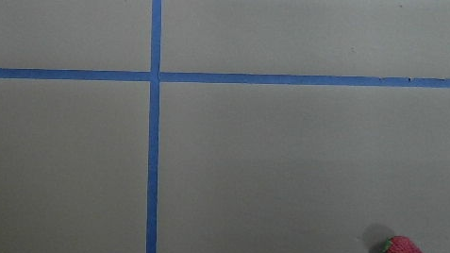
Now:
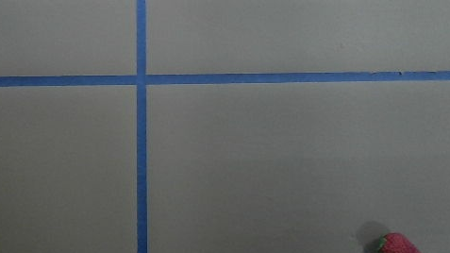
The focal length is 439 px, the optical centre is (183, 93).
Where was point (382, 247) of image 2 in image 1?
[388, 250]
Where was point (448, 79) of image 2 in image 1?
out of view
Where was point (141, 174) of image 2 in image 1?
[151, 170]
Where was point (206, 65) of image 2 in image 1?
[219, 64]
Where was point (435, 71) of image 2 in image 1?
[443, 78]
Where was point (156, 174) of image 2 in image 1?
[166, 170]
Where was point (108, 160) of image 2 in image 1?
[119, 154]
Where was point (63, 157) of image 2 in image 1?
[75, 150]
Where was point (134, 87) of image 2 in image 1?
[147, 83]
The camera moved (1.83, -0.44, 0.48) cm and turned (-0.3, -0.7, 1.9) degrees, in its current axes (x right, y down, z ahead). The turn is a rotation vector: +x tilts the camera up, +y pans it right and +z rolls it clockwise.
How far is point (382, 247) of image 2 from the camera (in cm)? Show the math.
Same point in image 1: (388, 250)
Lens distortion: small
Corrected for the turn = (388, 250) rotated by (0.3, 0.7, -1.9) degrees = (399, 241)
Parallax in x = 399 - 382 = 17 px
Pixels from centre = 399 - 183 = 216 px
Depth = (focal length * move right - pixels from centre * move ahead) / parallax = (439 * 1.83 - 216 * 0.48) / 17 = (803.37 - 103.68) / 17 = 699.69 / 17 = 41.2 cm
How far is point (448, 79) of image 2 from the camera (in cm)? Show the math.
Same point in image 1: out of view, so can't triangulate
Depth ~ 45.2 cm
